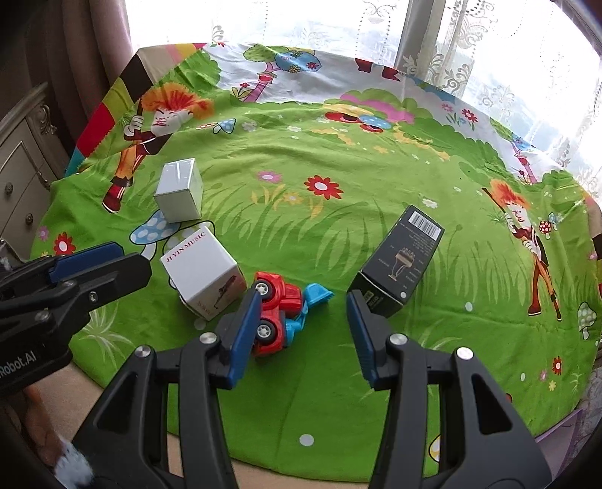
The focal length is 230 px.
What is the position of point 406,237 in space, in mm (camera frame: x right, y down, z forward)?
(75, 3, 159)

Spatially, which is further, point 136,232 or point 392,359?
point 136,232

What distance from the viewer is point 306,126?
0.314 metres

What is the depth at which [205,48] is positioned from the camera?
0.317 metres

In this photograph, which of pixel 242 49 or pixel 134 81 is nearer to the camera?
pixel 134 81

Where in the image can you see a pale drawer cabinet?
[19,169]

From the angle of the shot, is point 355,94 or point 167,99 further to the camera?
point 355,94

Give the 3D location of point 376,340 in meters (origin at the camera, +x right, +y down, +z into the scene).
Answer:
(0.027, 0.040, 0.077)

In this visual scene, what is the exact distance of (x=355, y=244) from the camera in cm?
20.0

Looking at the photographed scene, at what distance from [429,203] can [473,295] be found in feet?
0.383

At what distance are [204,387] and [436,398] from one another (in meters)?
0.172

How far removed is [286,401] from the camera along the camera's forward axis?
0.124 meters

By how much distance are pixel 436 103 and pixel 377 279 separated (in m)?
0.458

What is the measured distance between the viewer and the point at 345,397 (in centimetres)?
12.8

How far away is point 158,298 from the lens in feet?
0.501

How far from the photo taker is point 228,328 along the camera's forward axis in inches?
3.29

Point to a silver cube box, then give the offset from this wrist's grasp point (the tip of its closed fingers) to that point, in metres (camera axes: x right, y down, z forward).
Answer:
(180, 196), offset (-0.106, -0.068, 0.043)

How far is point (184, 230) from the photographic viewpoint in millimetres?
192

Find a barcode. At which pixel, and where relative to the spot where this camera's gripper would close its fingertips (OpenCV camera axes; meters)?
(425, 225), offset (0.095, -0.043, 0.038)

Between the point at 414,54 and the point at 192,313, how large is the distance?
1.954 feet
